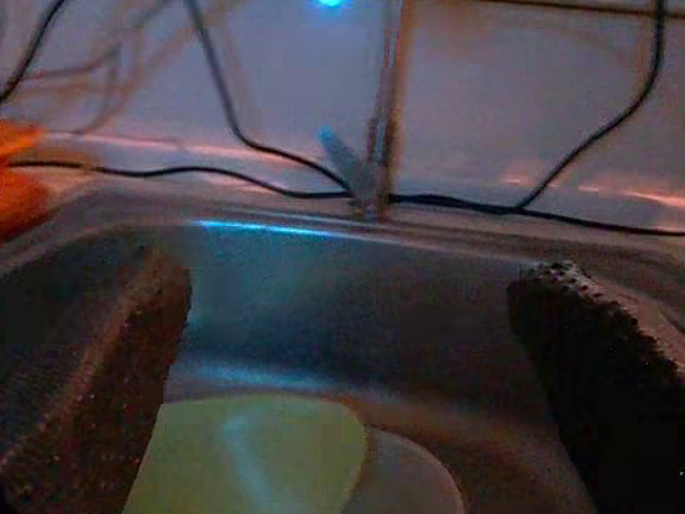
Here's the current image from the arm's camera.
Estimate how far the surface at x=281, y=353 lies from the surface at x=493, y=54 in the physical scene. 336 mm
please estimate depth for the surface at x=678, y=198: 490 mm
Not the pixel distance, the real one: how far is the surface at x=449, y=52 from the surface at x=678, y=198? 265 mm
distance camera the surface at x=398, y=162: 498 mm
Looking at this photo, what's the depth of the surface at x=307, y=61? 450 mm
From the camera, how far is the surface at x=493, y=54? 446 mm
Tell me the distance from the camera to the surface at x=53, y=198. 398 mm
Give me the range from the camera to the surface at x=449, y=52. 446 mm
